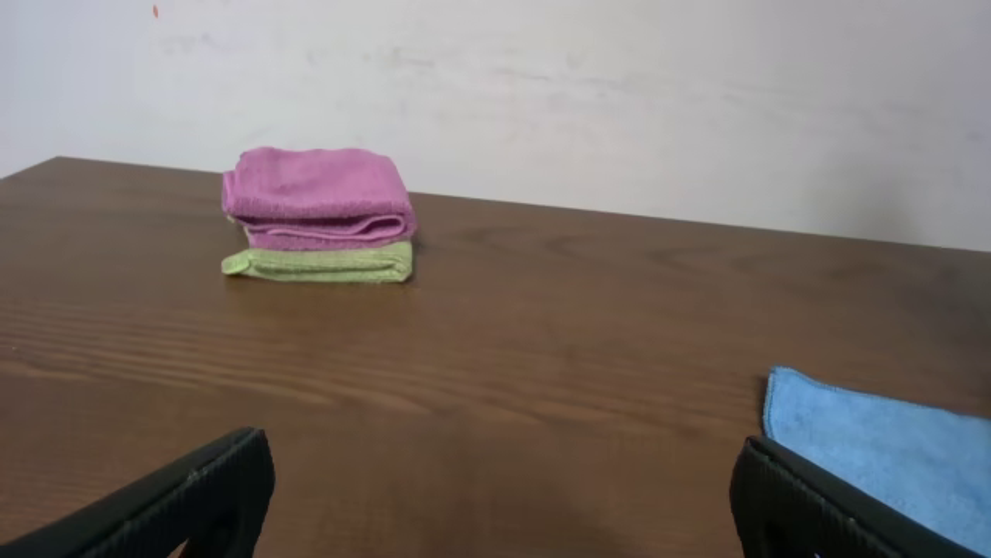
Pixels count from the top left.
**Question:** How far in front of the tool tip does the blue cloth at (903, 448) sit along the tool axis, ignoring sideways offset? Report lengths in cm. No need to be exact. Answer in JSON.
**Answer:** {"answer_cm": 18}

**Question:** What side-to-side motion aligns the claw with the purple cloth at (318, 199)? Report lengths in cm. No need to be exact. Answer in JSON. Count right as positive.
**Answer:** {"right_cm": -16}

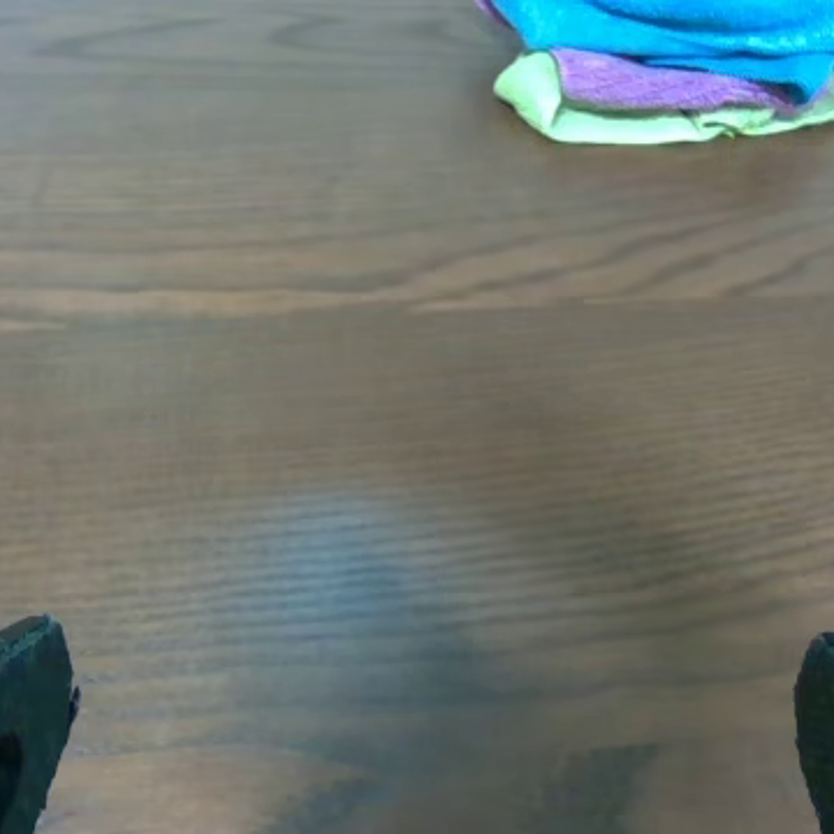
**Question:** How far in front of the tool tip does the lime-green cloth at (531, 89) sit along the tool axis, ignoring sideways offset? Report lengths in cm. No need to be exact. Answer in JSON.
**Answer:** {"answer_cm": 37}

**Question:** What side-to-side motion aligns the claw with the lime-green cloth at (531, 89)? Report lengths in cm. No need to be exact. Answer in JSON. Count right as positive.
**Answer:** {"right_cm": 5}

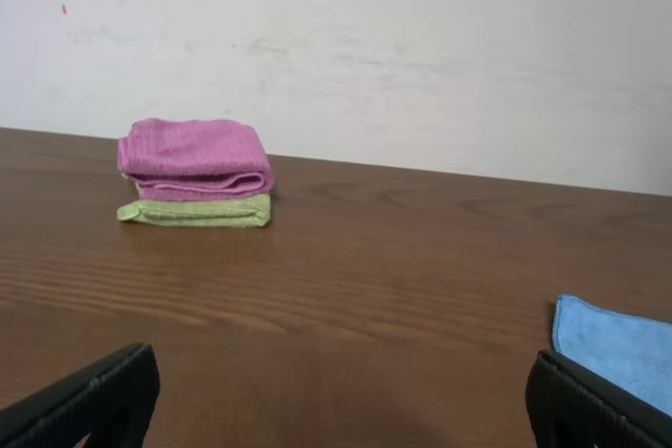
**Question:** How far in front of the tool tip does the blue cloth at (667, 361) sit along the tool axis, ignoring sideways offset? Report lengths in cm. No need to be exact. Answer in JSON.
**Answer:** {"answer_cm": 18}

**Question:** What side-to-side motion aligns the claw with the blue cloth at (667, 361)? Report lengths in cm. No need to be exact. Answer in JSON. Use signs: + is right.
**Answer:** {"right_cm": 27}

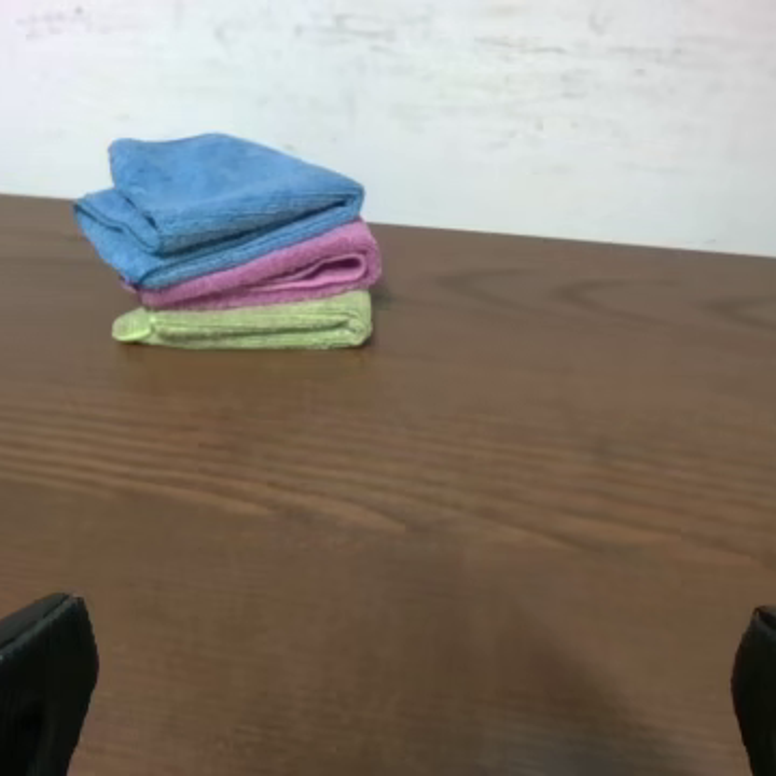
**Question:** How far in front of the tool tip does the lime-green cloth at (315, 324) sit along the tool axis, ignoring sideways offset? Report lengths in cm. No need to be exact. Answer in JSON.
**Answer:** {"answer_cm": 33}

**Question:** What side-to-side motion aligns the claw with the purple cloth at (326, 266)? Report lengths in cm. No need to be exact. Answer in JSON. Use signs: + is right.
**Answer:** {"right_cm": -5}

